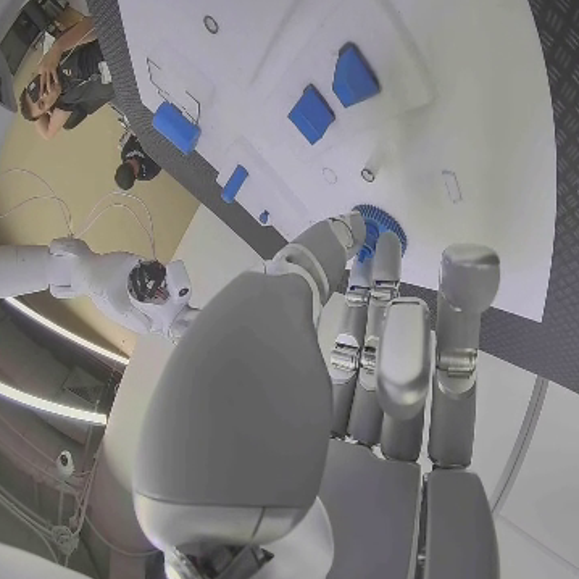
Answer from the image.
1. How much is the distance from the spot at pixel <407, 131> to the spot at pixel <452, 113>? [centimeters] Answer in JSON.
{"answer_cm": 2.8}
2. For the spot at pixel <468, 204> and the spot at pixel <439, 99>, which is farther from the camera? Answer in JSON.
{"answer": "spot at pixel <468, 204>"}
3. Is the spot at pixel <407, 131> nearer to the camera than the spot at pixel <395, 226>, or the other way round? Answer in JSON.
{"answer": "spot at pixel <407, 131>"}
